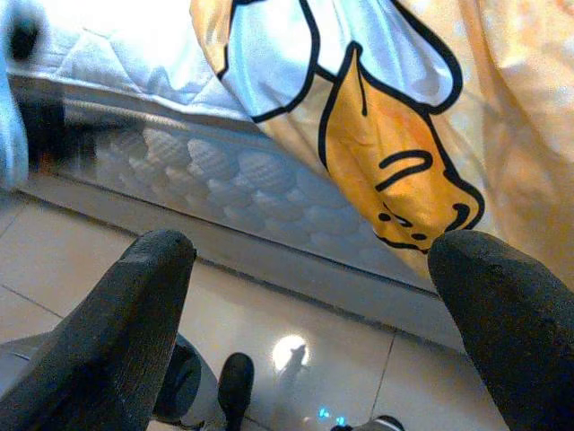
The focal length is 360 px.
- Which sits closer to the camera, the point at (296,191) or the point at (534,297), in this frame? Reply in plain English.
- The point at (534,297), by the look of it.
- Give me the depth of the point at (235,157). Reply in plain English.
- 404 mm from the camera.
- Depth reading at the point at (375,209)? Reply in plain English.
- Estimated at 293 mm.
